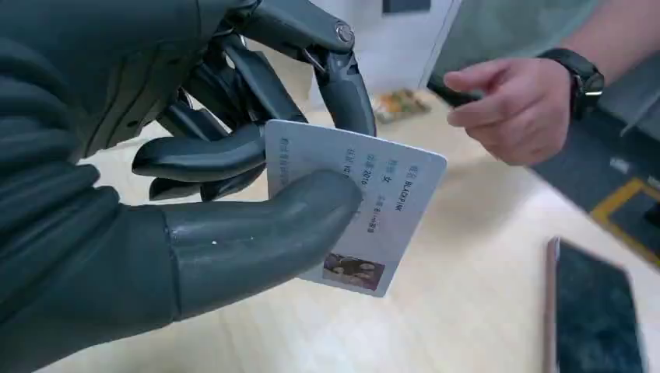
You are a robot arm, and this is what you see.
**Please tell me the depth of pixel [533, 29] as seen from the camera. I need it in centimeters. Number only.**
56

**Say the depth of pixel [458, 263]. I need it in centimeters. Number only.**
30

**Report the depth value at pixel [539, 296]. I need it in centimeters. Number only.**
29

**Find the distance between pixel [492, 355] and the camera. I need it in centimeters. Number only.**
25

**What is the distance between the camera and pixel [407, 111]? I need it in centimeters. Number only.**
46

**How far does pixel [512, 208] lie from the point of view of this shot? I need it in centimeters. Number only.**
37

